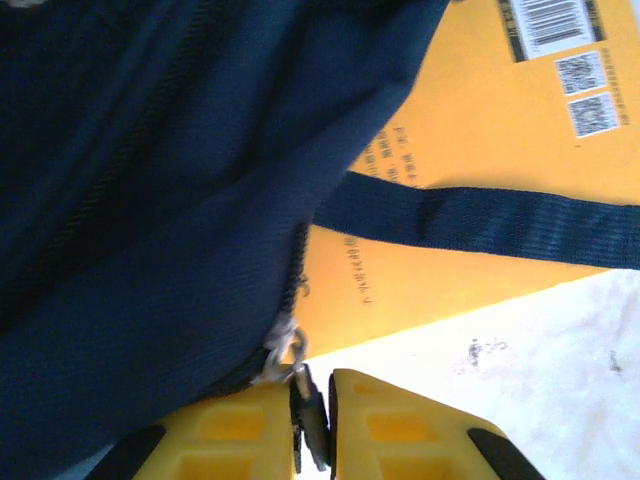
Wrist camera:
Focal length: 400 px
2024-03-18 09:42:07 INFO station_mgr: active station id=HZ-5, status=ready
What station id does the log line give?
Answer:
HZ-5
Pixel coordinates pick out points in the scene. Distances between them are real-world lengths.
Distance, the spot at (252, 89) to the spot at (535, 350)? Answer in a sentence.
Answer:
A string stretched from the spot at (252, 89) to the spot at (535, 350) would measure 6 inches.
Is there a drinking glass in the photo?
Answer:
No, there is no drinking glass in view.
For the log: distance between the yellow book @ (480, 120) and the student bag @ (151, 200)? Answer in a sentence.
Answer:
Between the yellow book @ (480, 120) and the student bag @ (151, 200), the distance is 5 inches.
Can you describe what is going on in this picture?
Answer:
Yellow gripper fingers at the bottom of the view are closed around the zipper pull of a dark navy fabric bag. A dark strap extends from the bag across a yellow-orange item printed with a barcode and two square codes. A white surface shows in the lower right.
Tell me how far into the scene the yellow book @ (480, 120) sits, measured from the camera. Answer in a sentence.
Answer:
The yellow book @ (480, 120) lies at roughly 6 inches from the camera.
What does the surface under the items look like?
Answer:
It is a white surface with a few dark marks on it.
